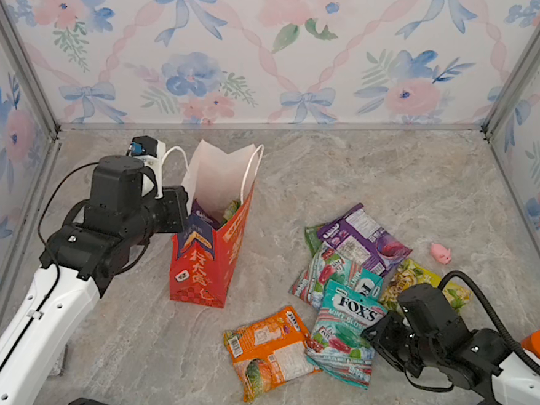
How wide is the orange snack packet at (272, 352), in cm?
16.0
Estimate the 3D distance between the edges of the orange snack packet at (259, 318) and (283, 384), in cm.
12.0
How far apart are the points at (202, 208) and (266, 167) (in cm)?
24.1
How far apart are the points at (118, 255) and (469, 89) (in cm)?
101.2
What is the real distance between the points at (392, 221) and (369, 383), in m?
0.37
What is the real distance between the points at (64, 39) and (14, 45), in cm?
10.9
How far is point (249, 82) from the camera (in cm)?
115.6
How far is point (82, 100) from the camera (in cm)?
120.4
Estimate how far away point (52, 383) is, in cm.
82.4
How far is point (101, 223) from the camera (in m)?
0.57
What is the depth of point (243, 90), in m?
1.18
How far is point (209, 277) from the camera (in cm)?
85.3
